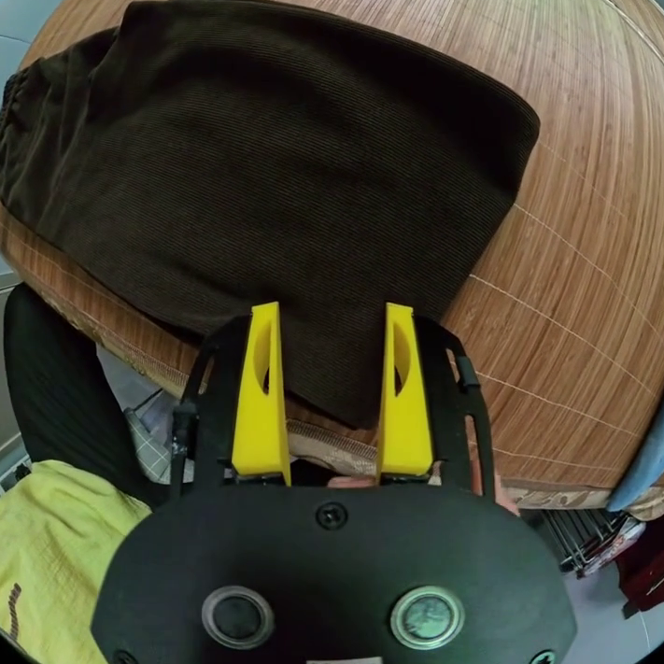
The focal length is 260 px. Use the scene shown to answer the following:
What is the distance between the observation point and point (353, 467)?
192mm

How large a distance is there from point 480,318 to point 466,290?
0.072ft

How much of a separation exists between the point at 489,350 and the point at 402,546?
15.3cm

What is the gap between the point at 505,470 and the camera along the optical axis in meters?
0.194

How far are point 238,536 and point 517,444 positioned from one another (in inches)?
9.43

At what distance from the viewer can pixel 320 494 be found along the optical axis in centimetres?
5.0

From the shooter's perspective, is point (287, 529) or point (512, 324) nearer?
point (287, 529)

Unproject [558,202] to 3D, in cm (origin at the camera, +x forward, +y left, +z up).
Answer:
(12.2, -15.6, 8.7)

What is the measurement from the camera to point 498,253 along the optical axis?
0.136 meters

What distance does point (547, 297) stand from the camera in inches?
5.66

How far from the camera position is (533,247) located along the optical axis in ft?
0.437

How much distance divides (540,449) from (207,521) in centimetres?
27.8

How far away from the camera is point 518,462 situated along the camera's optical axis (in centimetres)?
19.2

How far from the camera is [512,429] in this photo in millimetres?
179

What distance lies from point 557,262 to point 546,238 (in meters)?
0.020

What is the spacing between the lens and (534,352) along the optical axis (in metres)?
0.157

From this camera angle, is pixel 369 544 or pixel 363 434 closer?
pixel 369 544

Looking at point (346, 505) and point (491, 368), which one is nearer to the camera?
point (346, 505)

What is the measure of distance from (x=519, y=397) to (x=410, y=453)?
0.165 metres

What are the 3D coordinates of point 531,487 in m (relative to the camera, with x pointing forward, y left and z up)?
(0.205, -0.218, -0.176)

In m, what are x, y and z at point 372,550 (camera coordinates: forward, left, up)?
(0.040, -0.007, -0.043)
